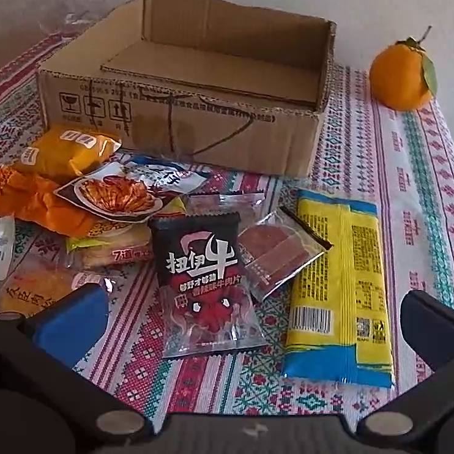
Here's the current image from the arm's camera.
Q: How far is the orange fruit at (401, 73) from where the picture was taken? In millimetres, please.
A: I'd say 506 millimetres.
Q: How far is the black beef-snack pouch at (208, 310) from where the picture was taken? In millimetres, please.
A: I'd say 250 millimetres.
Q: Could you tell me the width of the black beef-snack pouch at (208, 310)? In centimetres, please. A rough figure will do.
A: About 5 centimetres, judging by the image.
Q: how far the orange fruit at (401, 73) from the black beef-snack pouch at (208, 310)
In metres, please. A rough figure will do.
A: They're about 0.38 metres apart.
